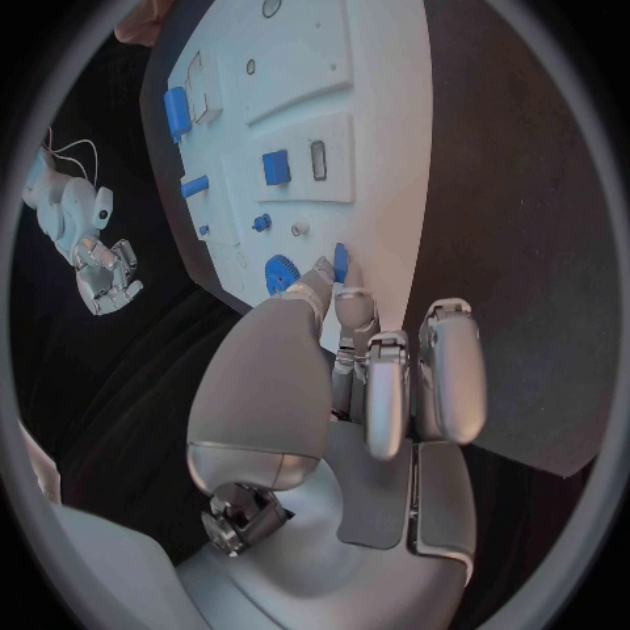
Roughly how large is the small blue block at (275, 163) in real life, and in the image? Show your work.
Actual span ≈ 2.1 cm
Edges: (274, 152), (278, 184)
Span in pixels = √((278 − 274)² + (184 − 152)²) = 32 px
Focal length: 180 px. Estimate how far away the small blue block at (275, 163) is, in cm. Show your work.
Distance = focal length × actual span ÷ span in pixels = 180 × 2.1 ÷ 32 = 11.8 cm
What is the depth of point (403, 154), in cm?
8.9
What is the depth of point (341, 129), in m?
0.096
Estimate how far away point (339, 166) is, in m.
0.112
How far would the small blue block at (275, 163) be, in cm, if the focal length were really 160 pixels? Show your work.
Distance = focal length × actual span ÷ span in pixels = 160 × 2.1 ÷ 32 = 10.5 cm
